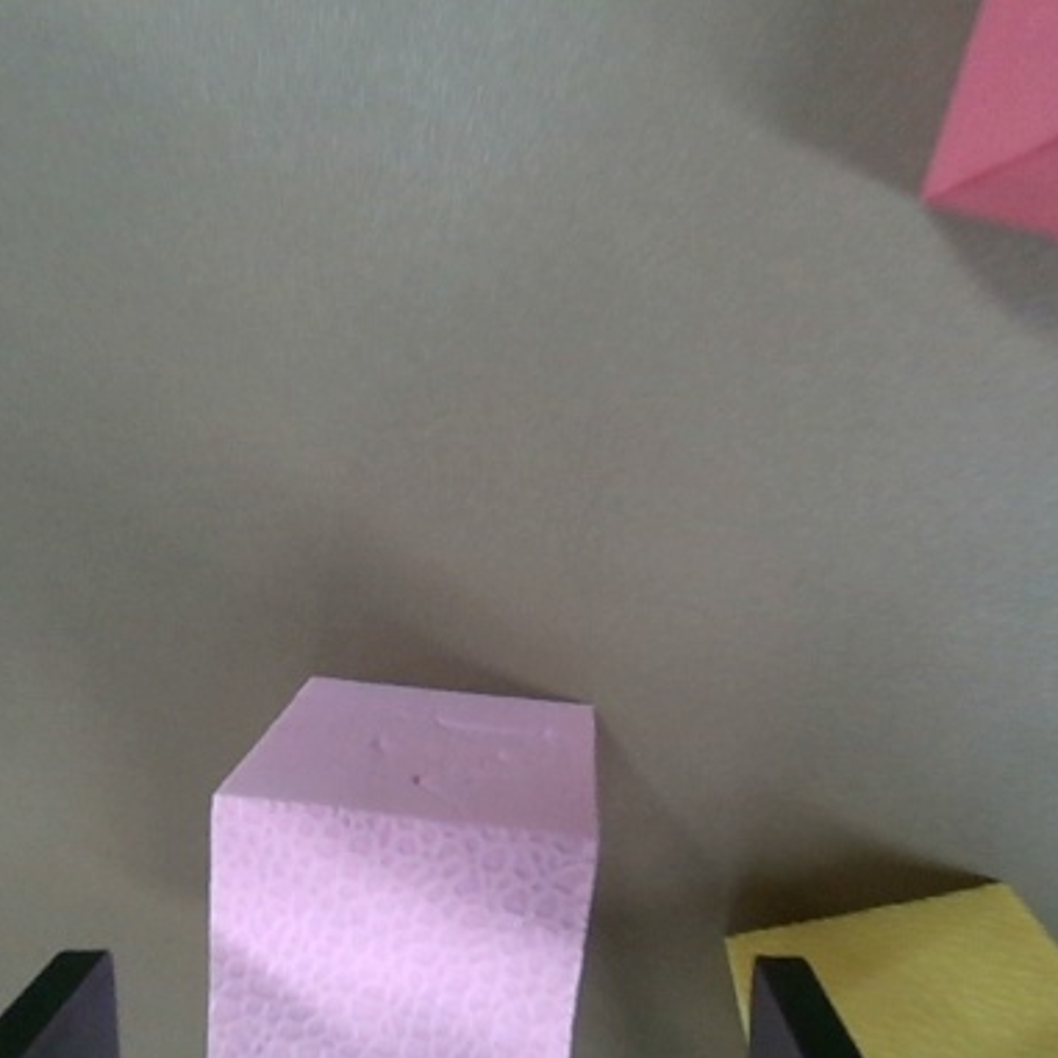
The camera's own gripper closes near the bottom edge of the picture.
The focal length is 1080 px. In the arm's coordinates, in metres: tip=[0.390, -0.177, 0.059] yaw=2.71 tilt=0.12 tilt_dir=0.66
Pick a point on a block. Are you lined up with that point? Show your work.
Block: at (401, 876)
Where the gripper would land: (436, 997)
Error right in the image ≈ -0.005 m
Error up in the image ≈ 0.020 m
Image right, in the arm's axes = (cos(yaw), sin(yaw)) = (cos(2.71), sin(2.71)) = (-0.908, 0.418)
Image up, in the arm's axes = (-sin(yaw), cos(yaw)) = (-0.418, -0.908)
Move = error right · image right + error up · image up = -0.005 · (-0.908, 0.418) + 0.020 · (-0.418, -0.908) = (-0.004, -0.020) m
New position = tip + move = (0.390, -0.177) + (-0.004, -0.020) = (0.386, -0.197) m
Distance to move = √((-0.004)² + (-0.020)²) = 0.02040 m
Lined up (within 0.02 m)? 0.02040 ≥ 0.02, so no
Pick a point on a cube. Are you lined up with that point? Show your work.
Cube: at (956, 998)
Where the gripper would land: (436, 997)
Error right in the image ≈ 0.091 m
Error up in the image ≈ -0.016 m
Image right, in the arm's axes = (cos(yaw), sin(yaw)) = (cos(2.71), sin(2.71)) = (-0.908, 0.418)
Image up, in the arm's axes = (-sin(yaw), cos(yaw)) = (-0.418, -0.908)
Move = error right · image right + error up · image up = 0.091 · (-0.908, 0.418) + (-0.016) · (-0.418, -0.908) = (-0.076, 0.053) m
New position = tip + move = (0.390, -0.177) + (-0.076, 0.053) = (0.314, -0.124) m
Distance to move = √((-0.076)² + 0.053²) = 0.093 m
Lined up (within 0.02 m)? 0.093 ≥ 0.02, so no
